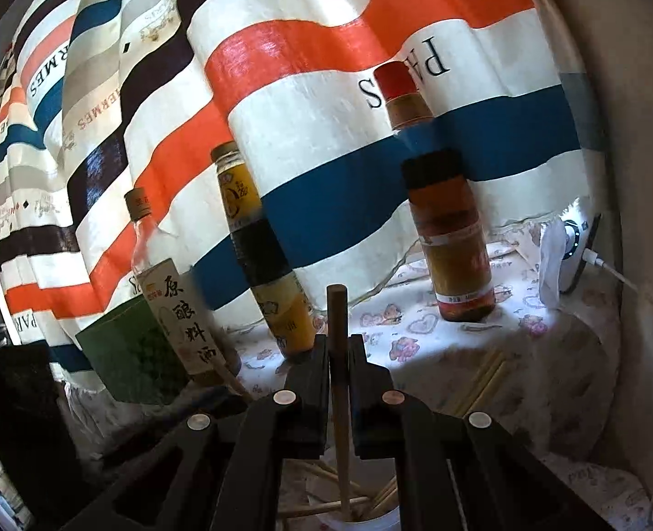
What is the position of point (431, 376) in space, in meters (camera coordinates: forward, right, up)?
(0.228, 0.094, -0.101)

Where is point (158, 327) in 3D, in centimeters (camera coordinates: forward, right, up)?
(31.9, -22.4, -8.1)

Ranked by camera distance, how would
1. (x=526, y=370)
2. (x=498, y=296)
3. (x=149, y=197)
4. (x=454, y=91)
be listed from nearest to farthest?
1. (x=454, y=91)
2. (x=526, y=370)
3. (x=498, y=296)
4. (x=149, y=197)

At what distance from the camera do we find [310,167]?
0.653ft

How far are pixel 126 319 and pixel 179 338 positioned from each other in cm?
7.6

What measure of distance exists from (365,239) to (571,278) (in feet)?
0.682

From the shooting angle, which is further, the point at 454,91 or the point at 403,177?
the point at 403,177

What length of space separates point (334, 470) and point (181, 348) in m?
0.222

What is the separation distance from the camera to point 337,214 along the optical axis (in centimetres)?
20.9

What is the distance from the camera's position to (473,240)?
228 millimetres

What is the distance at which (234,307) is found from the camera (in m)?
0.337

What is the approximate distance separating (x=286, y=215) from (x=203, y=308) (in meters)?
0.173

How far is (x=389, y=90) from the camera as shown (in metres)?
0.219

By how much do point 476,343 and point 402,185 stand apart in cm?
15.9

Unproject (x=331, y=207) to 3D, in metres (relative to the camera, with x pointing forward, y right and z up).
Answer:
(0.208, 0.003, 0.043)

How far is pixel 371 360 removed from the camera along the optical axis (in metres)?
0.260

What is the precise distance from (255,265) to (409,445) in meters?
0.242

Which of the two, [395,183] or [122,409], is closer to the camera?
[395,183]

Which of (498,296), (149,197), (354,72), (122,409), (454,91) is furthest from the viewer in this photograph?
(122,409)

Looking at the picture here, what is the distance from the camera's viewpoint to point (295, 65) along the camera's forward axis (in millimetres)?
182

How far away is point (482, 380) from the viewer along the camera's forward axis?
0.448 ft

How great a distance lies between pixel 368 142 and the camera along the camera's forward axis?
0.741 ft

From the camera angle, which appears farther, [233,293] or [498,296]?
[233,293]
